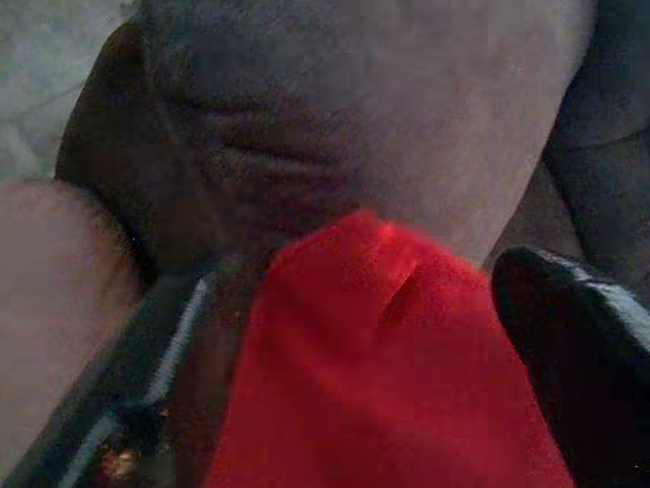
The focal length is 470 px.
- Need to know the nearer one: the spot at pixel (79, 196) or the spot at pixel (497, 31).
- The spot at pixel (497, 31).
- What depth would a depth sensor at the camera report for the spot at pixel (467, 163), in centimetres?
- About 23.1 cm.
- How far are the spot at pixel (467, 163) and the spot at pixel (484, 67) from each other, in centimetres?
- About 5.3 cm.
- Tell me the distance from the viewpoint to the spot at pixel (484, 67). In centimetres, please.
- About 23.7 cm.
- Order the spot at pixel (153, 369) and the spot at pixel (404, 149) by distance to the camera: which is closest?
- The spot at pixel (153, 369).
- How far into the scene is the spot at pixel (4, 217), counting from the camera, in centimetres?
- About 38.6 cm.
